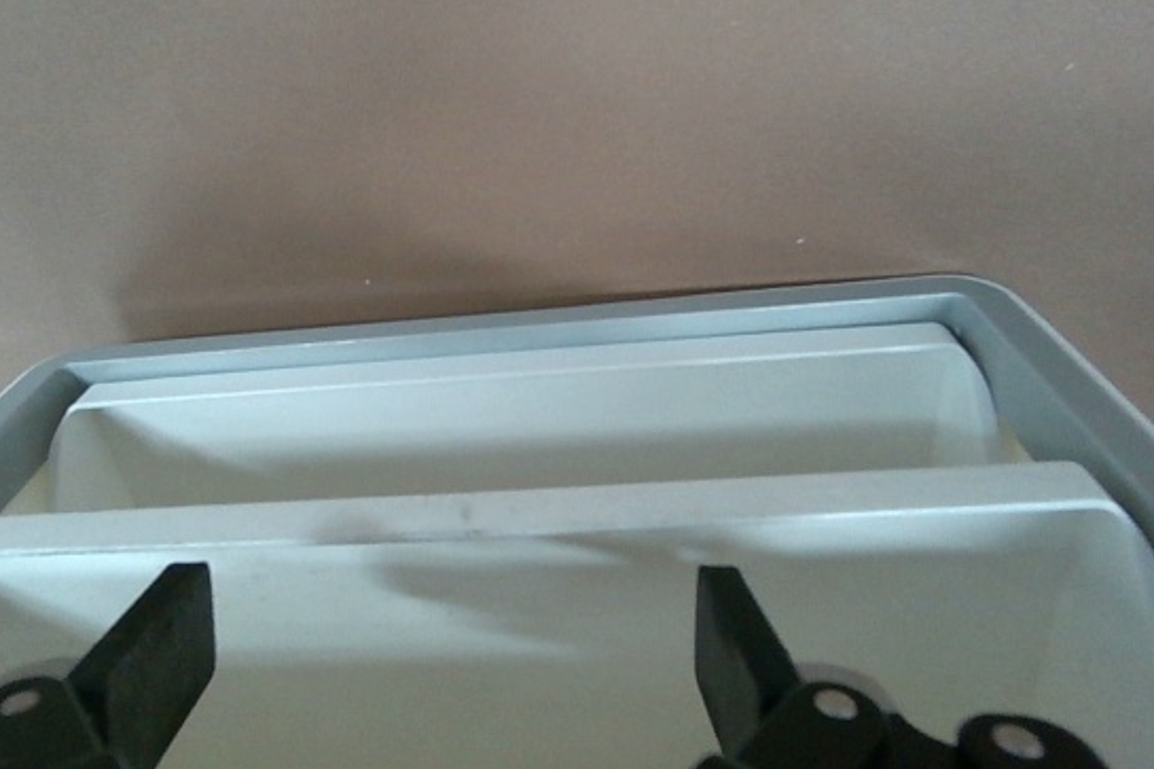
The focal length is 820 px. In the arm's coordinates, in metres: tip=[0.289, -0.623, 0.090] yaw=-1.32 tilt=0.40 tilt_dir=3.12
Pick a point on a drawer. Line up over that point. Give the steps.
Drawer: at (524, 513)
Spot straight below the gripper: (457, 601)
Error right in the picture ≈ 0.013 m
Error up in the picture ≈ 0.020 m
Picture right, in the arm's axes = (cos(yaw), sin(yaw)) = (cos(-1.32), sin(-1.32)) = (0.248, -0.969)
Picture up, in the arm's axes = (-sin(yaw), cos(yaw)) = (0.969, 0.248)
Move = error right · picture right + error up · picture up = 0.013 · (0.248, -0.969) + 0.020 · (0.969, 0.248) = (0.023, -0.008) m
Goal = tip + move = (0.289, -0.623) + (0.023, -0.008) = (0.312, -0.631) m
Distance to move = √(0.023² + (-0.008)²) = 0.024 m
Lined up before moving (within 0.02 m)? 0.024 ≥ 0.02, so no
